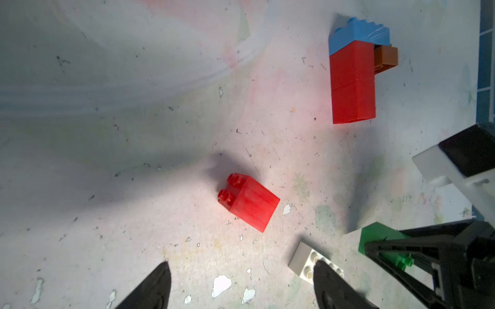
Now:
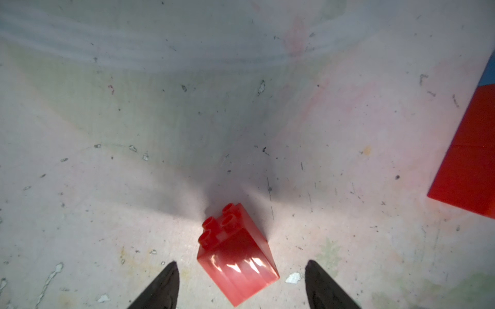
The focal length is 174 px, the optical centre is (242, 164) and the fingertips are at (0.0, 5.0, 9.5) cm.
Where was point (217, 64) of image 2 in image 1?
[188, 85]
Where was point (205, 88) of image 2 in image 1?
[185, 103]
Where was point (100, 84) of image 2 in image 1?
[106, 126]
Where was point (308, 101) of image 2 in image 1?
[251, 91]
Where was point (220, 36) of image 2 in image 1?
[183, 67]
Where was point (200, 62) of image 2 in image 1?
[176, 87]
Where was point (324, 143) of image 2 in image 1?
[269, 113]
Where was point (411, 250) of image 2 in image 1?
[340, 159]
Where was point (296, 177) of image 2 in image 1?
[262, 141]
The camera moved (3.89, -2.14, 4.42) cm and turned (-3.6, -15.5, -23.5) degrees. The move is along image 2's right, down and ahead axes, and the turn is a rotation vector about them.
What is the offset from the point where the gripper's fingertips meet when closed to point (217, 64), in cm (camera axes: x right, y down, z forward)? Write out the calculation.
Same point in image 1: (188, 85)
Lens distortion: small
With the camera's turn undone = (188, 85) rotated by (3.6, 15.5, 23.5) degrees = (273, 68)
Shift in x = 273 - 217 = 56 px
Pixels from centre = 273 - 242 = 31 px
Depth = (focal length * move right - pixels from centre * move ahead) / shift = (174 * 3.89 - 31 * 4.42) / 56 = (676.86 - 137.02) / 56 = 539.84 / 56 = 9.6 cm
Right of the camera ~ -1.4 cm
Down from the camera ~ -5.3 cm
From the fingertips = (right, down, depth) - fingertips = (-1.4, -5.3, 9.6) - (0.0, 5.0, 9.5) = (-1.4, -10.3, 0.1) cm
Between the fingers? no
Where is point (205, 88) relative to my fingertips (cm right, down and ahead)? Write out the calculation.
Same point in image 1: (185, 103)
Lens distortion: small
With the camera's turn undone = (185, 103) rotated by (3.6, 15.5, 23.5) degrees = (263, 84)
Shift in x = 263 - 205 = 58 px
Pixels from centre = 263 - 242 = 21 px
Depth = (focal length * move right - pixels from centre * move ahead) / shift = (174 * 3.89 - 21 * 4.42) / 58 = (676.86 - 92.82) / 58 = 584.04 / 58 = 10.1 cm
Right of the camera ~ -2.1 cm
Down from the camera ~ -4.2 cm
From the fingertips = (right, down, depth) - fingertips = (-2.1, -4.2, 10.1) - (0.0, 5.0, 9.5) = (-2.1, -9.2, 0.6) cm
Between the fingers? no
